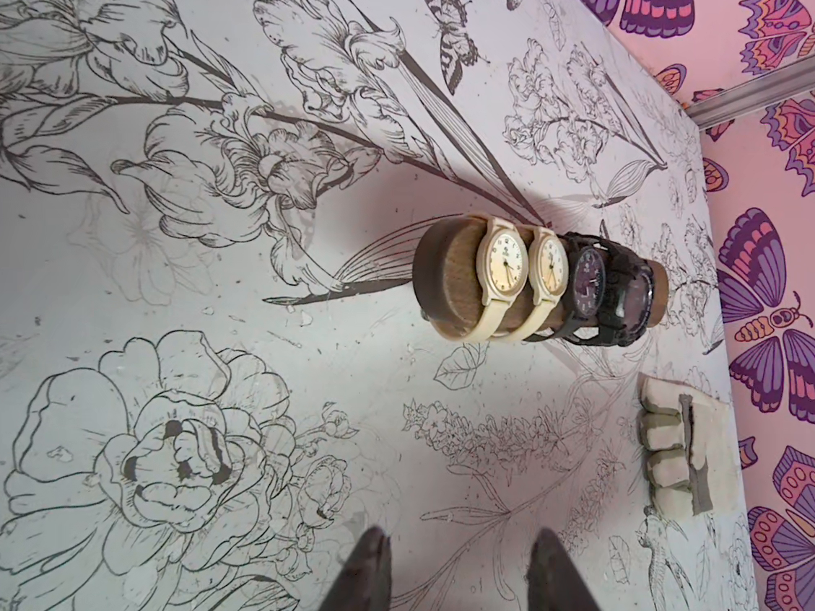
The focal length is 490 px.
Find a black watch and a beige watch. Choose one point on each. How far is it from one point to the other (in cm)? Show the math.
Black watch: pixel (580, 299), depth ≈ 28.6 cm
Beige watch: pixel (546, 248), depth ≈ 25.5 cm
Difference in the image plane ≈ 3.6 cm
Depth difference = 28.6 - 25.5 = 3.1 cm
Total distance = √(difference in the image plane² + depth difference²) = √(3.6² + 3.1²) = 4.8 cm
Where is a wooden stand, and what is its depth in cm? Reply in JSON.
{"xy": [445, 255], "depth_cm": 21.5}
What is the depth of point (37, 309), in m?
0.179
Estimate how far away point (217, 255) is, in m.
0.227
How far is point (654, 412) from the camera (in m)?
0.514
